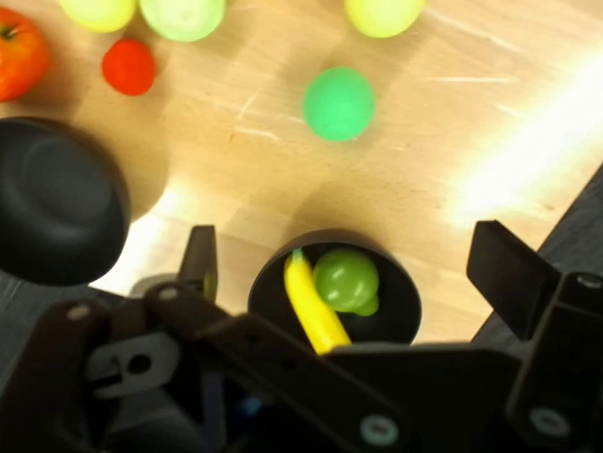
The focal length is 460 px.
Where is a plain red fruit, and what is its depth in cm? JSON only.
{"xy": [129, 67], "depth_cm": 38.8}
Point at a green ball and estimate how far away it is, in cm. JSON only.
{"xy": [339, 104], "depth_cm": 37.8}
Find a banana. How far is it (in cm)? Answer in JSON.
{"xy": [309, 304], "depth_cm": 45.6}
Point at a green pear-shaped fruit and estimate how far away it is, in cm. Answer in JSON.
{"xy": [347, 282], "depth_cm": 44.5}
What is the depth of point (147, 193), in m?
0.476
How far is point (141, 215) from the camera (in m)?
0.488
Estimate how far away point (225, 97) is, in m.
0.425
